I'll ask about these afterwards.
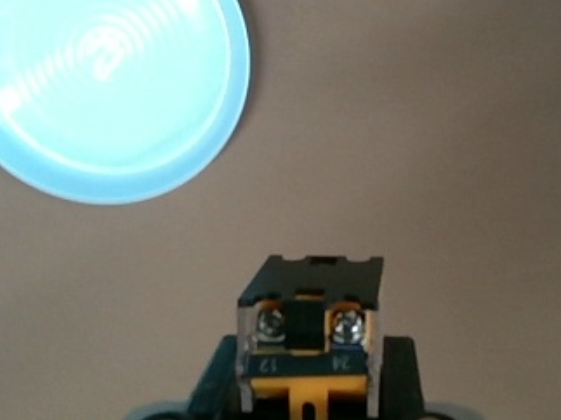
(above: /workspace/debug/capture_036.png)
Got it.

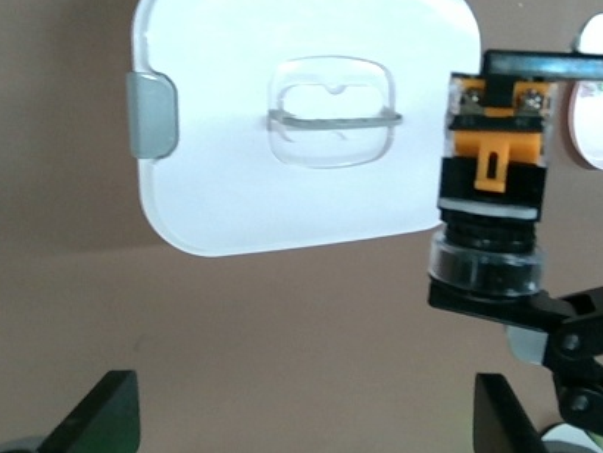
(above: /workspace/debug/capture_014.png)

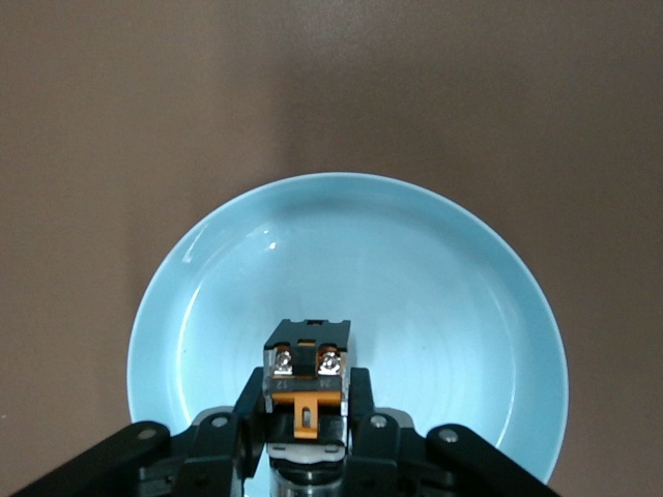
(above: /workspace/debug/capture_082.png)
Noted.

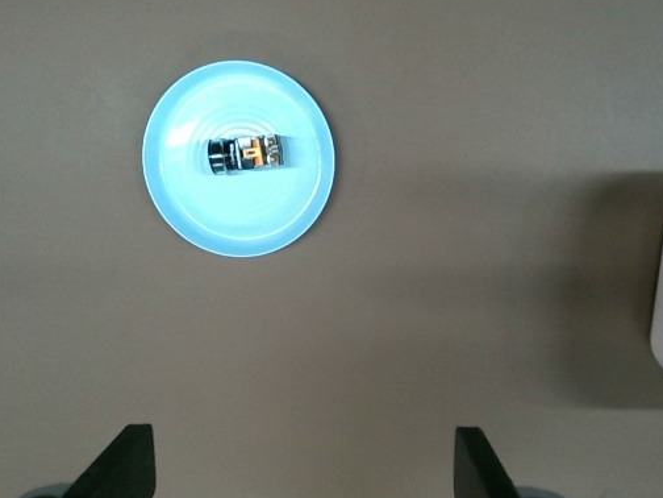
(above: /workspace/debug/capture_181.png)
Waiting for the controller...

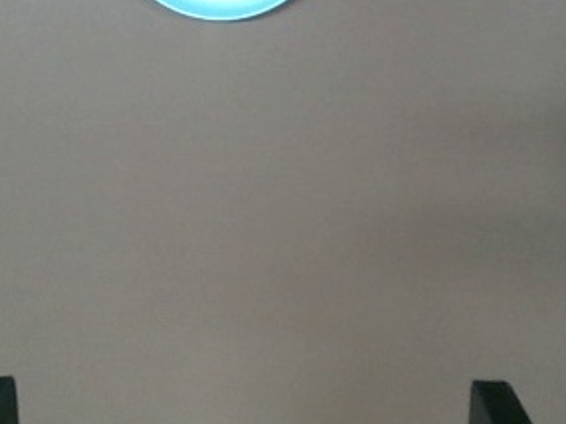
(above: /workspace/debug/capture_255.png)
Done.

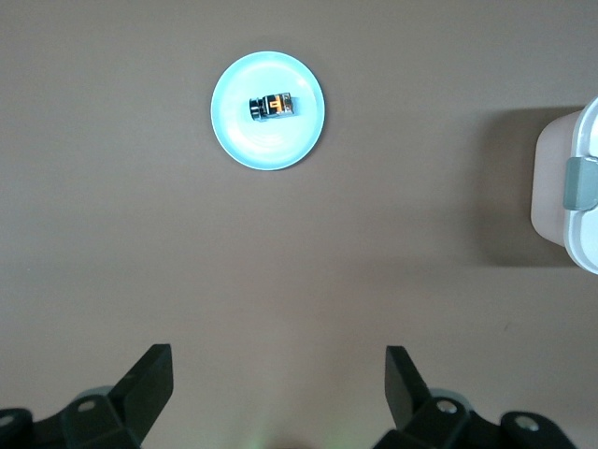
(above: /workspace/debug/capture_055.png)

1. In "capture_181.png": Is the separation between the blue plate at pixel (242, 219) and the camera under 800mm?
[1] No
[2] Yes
2
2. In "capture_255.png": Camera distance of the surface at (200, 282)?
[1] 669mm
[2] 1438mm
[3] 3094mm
1
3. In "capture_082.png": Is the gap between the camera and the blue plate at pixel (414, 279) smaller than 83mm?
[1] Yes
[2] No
2
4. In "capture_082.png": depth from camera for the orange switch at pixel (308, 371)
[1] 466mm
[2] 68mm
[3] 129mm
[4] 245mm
3
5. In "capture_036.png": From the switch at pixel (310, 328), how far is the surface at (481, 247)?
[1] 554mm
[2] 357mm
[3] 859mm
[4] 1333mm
2
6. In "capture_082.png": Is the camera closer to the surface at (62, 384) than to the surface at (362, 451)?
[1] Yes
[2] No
2
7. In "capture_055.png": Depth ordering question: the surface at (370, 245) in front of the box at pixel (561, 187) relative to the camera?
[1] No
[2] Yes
1
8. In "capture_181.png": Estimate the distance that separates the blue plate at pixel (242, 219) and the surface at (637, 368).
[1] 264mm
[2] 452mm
2
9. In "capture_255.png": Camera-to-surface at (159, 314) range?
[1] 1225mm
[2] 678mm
2
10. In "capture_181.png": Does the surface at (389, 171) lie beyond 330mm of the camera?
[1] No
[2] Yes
2
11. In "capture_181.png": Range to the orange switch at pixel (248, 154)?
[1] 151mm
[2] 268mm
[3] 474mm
3
